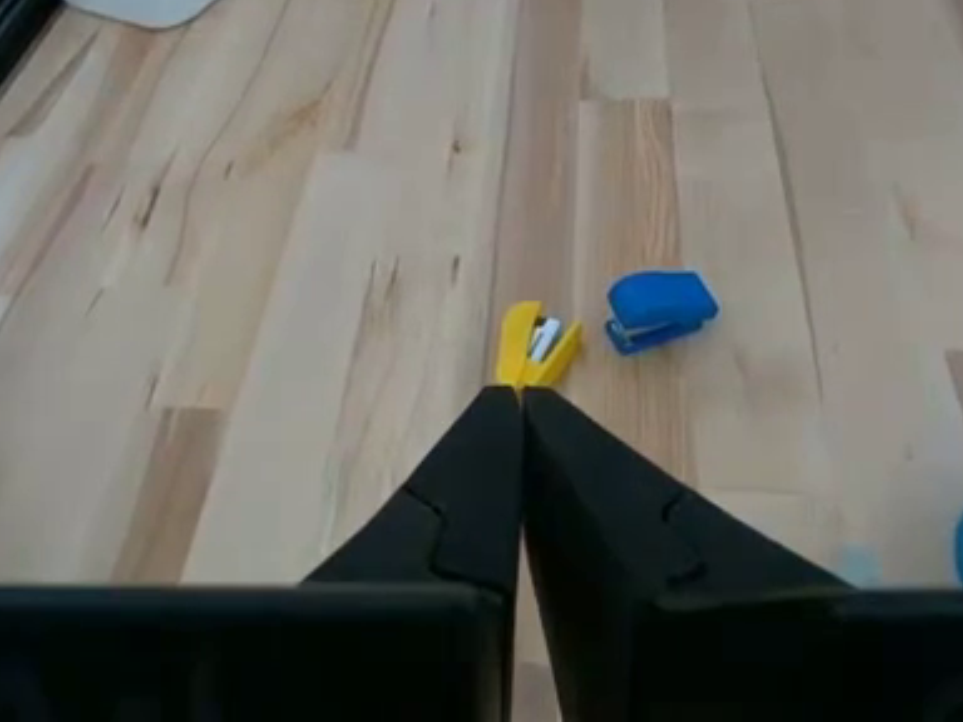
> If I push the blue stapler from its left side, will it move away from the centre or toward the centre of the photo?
Away from the centre.
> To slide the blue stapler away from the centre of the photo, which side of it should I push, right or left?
Left.
